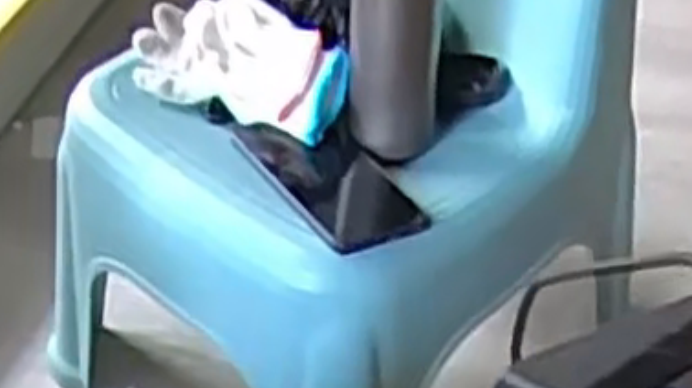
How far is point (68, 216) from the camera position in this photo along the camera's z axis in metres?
0.997

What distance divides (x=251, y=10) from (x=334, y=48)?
0.062 m

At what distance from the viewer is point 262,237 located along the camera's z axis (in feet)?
2.843

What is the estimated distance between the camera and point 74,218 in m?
0.997

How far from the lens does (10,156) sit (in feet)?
4.282

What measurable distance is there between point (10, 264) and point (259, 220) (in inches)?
20.00

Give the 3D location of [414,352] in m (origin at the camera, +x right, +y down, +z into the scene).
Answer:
(0.048, 0.112, 0.957)

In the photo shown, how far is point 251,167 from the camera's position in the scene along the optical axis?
0.930 meters

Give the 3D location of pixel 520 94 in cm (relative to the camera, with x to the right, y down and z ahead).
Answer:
(12.7, -7.2, 100.1)

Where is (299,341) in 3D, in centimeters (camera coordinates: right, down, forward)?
(-3.1, 9.7, 88.8)

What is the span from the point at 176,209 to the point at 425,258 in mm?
170

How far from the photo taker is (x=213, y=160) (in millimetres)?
931

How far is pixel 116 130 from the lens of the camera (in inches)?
36.92

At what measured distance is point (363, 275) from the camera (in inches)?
34.32

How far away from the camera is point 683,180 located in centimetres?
132.9

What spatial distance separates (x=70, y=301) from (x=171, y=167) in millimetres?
200

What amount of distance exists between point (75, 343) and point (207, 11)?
30.0 centimetres

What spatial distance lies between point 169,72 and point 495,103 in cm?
23.7
